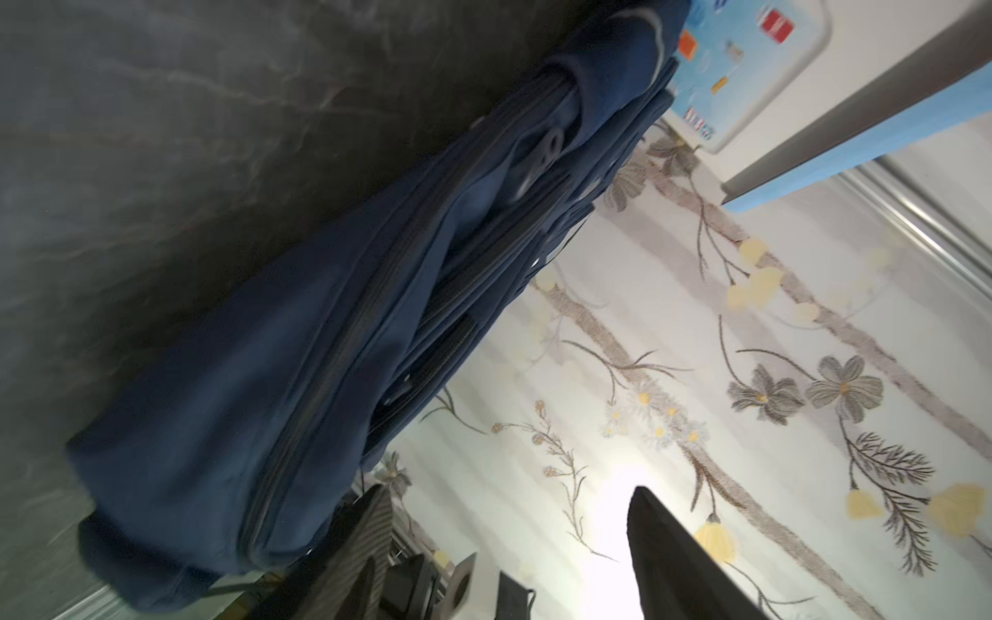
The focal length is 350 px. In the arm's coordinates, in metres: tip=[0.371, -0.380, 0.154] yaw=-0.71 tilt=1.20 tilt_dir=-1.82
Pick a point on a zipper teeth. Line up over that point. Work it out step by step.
Zipper teeth: at (297, 422)
Going straight down, the gripper lands at: (335, 335)
Offset right in the image ≈ -0.029 m
Offset up in the image ≈ -0.011 m
Image right, in the arm's axes = (cos(yaw), sin(yaw)) = (cos(-0.71), sin(-0.71)) = (0.758, -0.652)
Image up, in the arm's axes = (-sin(yaw), cos(yaw)) = (0.652, 0.758)
Move = offset right × image right + offset up × image up = -0.029 × (0.758, -0.652) + (-0.011) × (0.652, 0.758) = (-0.029, 0.011) m
New position = tip + move = (0.371, -0.380) + (-0.029, 0.011) = (0.342, -0.369) m
Length of the move = √((-0.029)² + 0.011²) = 0.031 m
Lined up before moving (within 0.02 m)? 0.031 ≥ 0.02, so no
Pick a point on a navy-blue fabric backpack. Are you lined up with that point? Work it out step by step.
Navy-blue fabric backpack: at (218, 459)
Going straight down, the gripper lands at: (335, 335)
Offset right in the image ≈ -0.050 m
Offset up in the image ≈ -0.008 m
Image right, in the arm's axes = (cos(yaw), sin(yaw)) = (cos(-0.71), sin(-0.71)) = (0.758, -0.652)
Image up, in the arm's axes = (-sin(yaw), cos(yaw)) = (0.652, 0.758)
Move = offset right × image right + offset up × image up = -0.050 × (0.758, -0.652) + (-0.008) × (0.652, 0.758) = (-0.043, 0.027) m
New position = tip + move = (0.371, -0.380) + (-0.043, 0.027) = (0.328, -0.353) m
Length of the move = √((-0.043)² + 0.027²) = 0.051 m
Lined up (within 0.02 m)? 0.051 ≥ 0.02, so no
